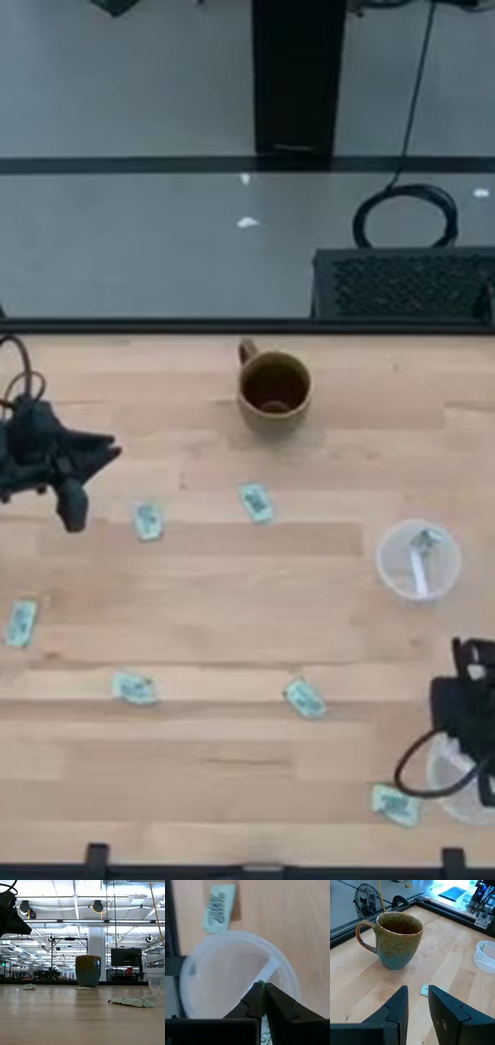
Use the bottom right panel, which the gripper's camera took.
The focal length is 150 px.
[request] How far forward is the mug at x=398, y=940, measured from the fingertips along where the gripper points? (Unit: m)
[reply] 0.195 meters.
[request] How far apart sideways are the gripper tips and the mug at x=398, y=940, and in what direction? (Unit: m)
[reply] 0.021 meters to the left.
